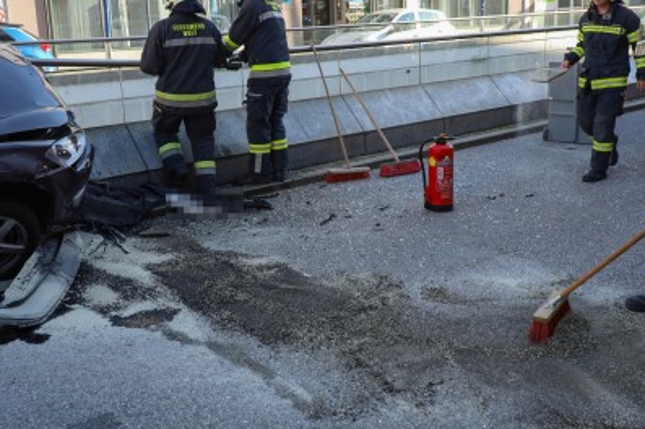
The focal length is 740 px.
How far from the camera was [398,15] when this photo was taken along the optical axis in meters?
15.6

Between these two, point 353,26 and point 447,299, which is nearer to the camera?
point 447,299

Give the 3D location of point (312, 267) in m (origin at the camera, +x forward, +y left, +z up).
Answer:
(5.22, 0.07, -0.37)

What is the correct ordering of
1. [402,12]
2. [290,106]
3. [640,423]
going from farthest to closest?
[402,12] > [290,106] > [640,423]

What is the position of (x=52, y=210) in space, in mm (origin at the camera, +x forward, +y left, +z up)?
(4786, 1752, 28)

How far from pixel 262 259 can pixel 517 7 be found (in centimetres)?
2926

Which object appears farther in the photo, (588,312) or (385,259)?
(385,259)

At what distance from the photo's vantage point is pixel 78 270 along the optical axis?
5.03 meters

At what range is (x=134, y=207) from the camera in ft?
20.0

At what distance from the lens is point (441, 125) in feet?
29.7

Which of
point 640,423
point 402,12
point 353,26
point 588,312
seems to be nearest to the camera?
point 640,423

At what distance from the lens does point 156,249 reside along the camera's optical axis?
5600 millimetres

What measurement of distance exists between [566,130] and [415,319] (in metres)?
5.49

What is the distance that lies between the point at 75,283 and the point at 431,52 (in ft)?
19.2

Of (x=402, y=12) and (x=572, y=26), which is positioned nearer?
(x=572, y=26)

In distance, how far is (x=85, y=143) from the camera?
5198 millimetres

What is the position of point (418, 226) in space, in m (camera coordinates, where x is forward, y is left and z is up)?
(6.08, -0.78, -0.10)

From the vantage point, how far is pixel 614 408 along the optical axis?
347cm

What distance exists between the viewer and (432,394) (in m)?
3.58

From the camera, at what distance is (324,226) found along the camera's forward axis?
614cm

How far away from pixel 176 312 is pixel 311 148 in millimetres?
3782

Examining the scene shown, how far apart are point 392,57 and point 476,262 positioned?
4348mm

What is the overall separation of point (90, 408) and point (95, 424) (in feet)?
0.45
